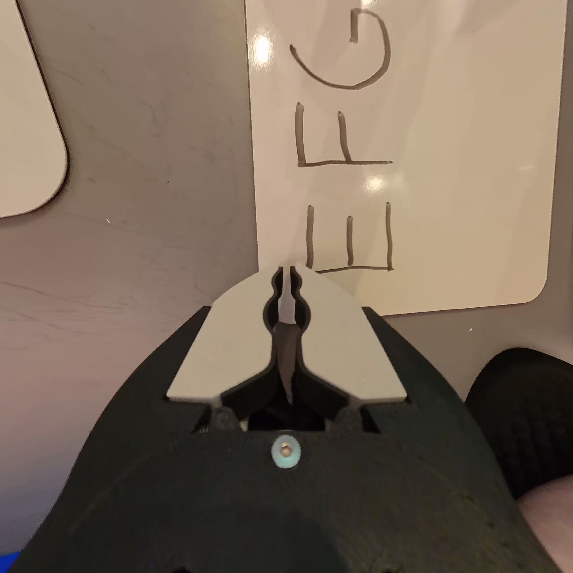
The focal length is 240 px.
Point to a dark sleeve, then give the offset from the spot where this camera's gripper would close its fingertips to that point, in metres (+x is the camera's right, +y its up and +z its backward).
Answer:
(520, 418), offset (0.175, -0.109, -0.038)

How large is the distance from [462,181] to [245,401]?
202mm

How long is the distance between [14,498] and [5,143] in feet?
0.599

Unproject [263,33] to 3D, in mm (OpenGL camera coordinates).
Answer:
(-13, 143, -136)

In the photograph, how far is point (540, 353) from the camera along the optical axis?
7.54 inches

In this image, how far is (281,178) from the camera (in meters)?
0.145

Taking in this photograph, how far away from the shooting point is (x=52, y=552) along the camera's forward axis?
4.0cm

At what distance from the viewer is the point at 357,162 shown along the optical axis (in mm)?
154

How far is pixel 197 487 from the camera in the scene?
44 mm

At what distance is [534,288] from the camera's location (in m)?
0.194

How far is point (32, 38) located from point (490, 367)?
1.119 feet

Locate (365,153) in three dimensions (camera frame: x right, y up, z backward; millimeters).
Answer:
(50, 85, -154)

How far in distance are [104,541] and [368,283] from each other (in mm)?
157

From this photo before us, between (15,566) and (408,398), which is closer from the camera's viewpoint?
(15,566)

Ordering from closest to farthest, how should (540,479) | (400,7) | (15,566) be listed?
(15,566) < (400,7) < (540,479)

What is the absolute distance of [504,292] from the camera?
0.616 feet

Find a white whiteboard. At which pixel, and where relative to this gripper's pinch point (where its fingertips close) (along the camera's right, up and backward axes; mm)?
[450, 154], offset (113, 81, -24)

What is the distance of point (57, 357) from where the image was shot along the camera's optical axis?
128 millimetres

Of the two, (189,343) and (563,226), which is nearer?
(189,343)
